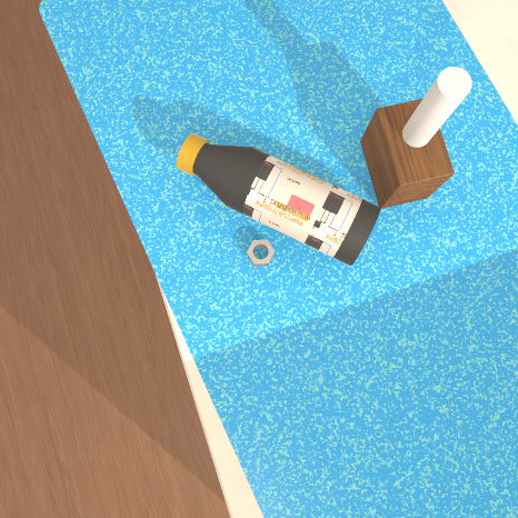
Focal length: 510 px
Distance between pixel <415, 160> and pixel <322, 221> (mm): 79
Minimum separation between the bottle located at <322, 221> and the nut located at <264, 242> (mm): 10
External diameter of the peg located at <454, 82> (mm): 20
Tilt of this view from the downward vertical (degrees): 11
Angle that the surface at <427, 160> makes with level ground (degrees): 0
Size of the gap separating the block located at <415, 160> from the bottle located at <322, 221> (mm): 10
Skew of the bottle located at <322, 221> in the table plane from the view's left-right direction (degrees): 26
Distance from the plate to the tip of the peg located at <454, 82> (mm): 69
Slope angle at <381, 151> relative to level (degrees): 90
